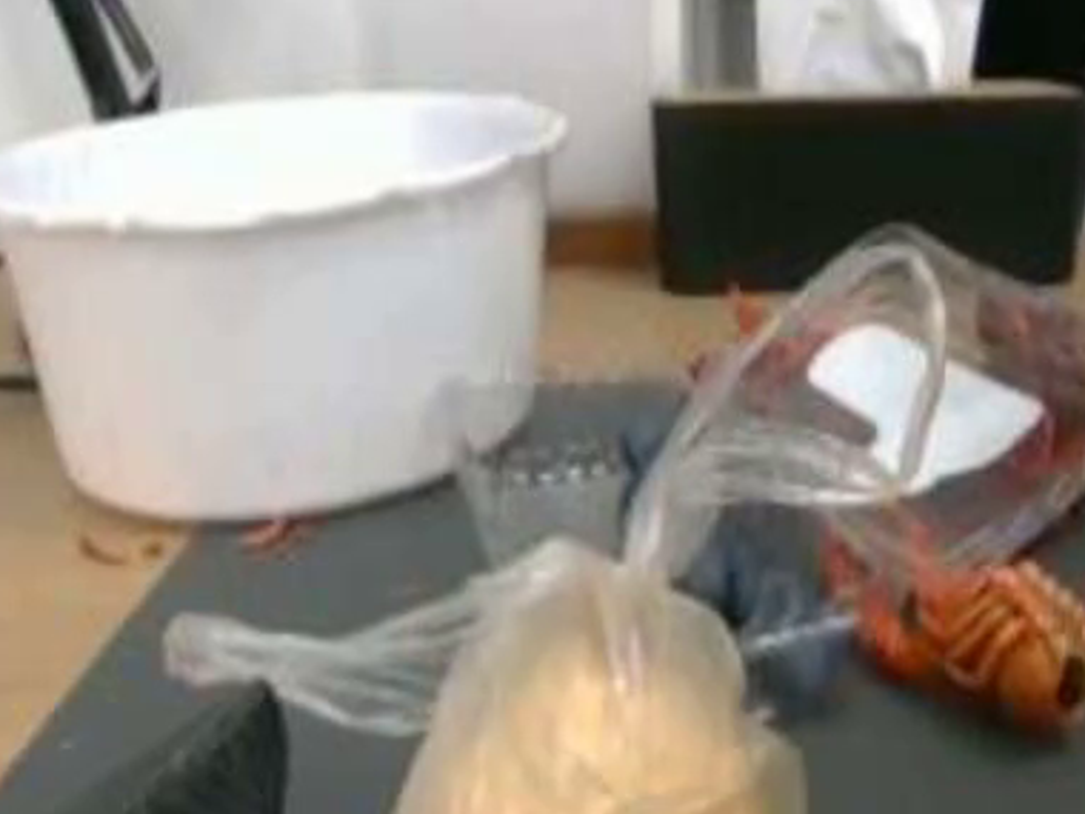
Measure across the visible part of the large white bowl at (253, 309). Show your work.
Real size: about 18.3 cm
Endpoints: (30, 336), (540, 276)
Size in the image = sqrt((540 - 30)^2 + (336 - 276)^2) = 514 px
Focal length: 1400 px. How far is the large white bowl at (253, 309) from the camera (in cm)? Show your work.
Depth = focal length * real size / size in the image = 1400 * 18.3 / 514 = 49.8 cm
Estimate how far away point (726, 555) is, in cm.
43.1
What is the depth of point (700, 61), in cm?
87.3
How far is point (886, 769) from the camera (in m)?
0.370
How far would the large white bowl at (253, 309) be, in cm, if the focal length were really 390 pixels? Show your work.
Depth = focal length * real size / size in the image = 390 * 18.3 / 514 = 13.9 cm
